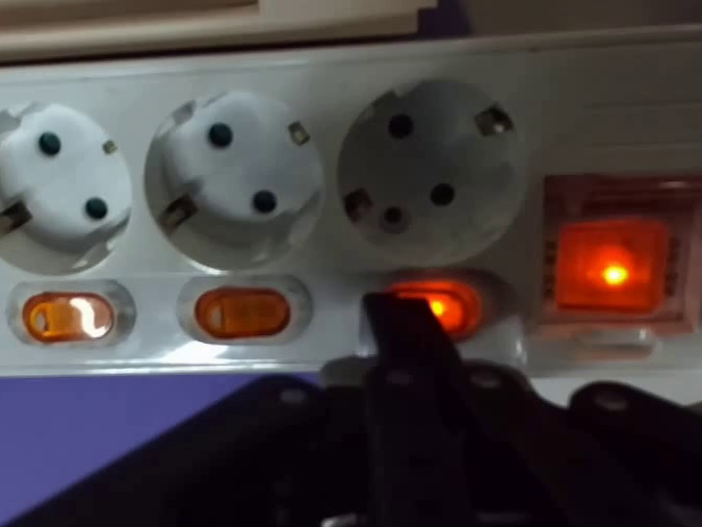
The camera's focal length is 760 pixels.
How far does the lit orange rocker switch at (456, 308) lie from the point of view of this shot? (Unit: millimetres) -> Roughly 180 mm
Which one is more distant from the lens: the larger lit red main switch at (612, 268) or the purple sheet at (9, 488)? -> The purple sheet
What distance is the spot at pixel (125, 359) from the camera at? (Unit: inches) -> Roughly 7.3 in
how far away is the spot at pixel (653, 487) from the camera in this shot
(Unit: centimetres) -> Roughly 11.9 cm
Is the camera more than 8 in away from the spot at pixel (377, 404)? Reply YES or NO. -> NO
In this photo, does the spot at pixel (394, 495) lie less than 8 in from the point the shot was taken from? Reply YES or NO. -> YES
